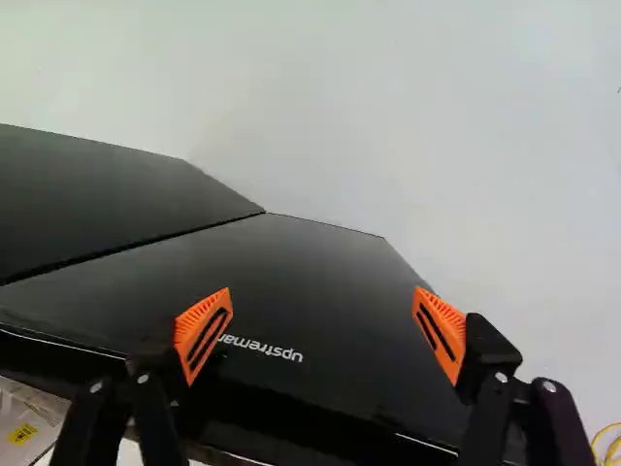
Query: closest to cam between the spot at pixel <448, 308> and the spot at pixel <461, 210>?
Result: The spot at pixel <448, 308>.
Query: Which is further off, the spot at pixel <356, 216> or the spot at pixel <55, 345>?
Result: The spot at pixel <356, 216>.
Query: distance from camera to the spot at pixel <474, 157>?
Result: ~0.805 m.
